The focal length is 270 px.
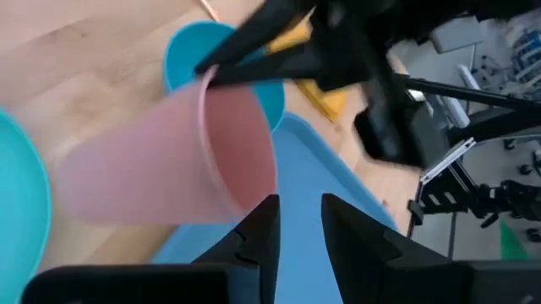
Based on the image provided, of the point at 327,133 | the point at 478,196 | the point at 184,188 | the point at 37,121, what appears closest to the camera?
the point at 184,188

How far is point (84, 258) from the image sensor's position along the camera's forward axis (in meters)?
0.26

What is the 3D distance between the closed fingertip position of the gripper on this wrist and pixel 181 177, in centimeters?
5.4

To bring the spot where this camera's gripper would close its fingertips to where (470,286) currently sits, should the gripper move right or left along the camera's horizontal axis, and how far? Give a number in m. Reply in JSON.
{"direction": "right", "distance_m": 0.016}

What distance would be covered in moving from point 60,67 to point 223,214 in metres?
0.28

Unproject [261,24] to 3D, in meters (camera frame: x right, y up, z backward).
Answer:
(-0.006, 0.066, -0.139)

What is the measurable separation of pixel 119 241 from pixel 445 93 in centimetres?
69.9

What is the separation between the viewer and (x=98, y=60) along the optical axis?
0.31 metres

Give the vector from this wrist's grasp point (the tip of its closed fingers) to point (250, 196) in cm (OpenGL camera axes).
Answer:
(-2.4, -0.8, -6.7)

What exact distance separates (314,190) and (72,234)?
322 millimetres

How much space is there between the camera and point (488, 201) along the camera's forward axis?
0.79 meters

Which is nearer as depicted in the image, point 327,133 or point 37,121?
point 37,121

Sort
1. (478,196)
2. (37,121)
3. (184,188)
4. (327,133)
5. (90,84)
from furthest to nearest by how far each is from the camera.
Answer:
(478,196)
(327,133)
(90,84)
(37,121)
(184,188)

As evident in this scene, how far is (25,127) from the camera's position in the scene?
0.25m

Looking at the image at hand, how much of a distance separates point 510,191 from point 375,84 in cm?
86.0

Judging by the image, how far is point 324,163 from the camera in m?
0.48

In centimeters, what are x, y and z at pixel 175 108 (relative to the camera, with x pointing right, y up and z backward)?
(-4.6, 2.2, -12.8)

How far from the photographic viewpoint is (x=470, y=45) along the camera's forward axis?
1.10m

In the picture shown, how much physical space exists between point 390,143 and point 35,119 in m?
0.31

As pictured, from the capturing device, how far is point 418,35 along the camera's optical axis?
0.13m

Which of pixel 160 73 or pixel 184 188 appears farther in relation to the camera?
pixel 160 73

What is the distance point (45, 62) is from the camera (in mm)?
277

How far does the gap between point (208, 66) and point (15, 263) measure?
242 millimetres

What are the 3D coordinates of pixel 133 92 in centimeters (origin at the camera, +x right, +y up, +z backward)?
(-16.5, 7.4, -32.2)

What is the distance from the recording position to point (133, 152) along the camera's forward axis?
142 mm

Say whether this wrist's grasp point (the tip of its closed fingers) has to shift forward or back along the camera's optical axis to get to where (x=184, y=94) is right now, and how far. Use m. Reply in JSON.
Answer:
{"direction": "forward", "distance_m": 0.021}

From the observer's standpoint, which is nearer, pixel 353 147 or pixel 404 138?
pixel 404 138
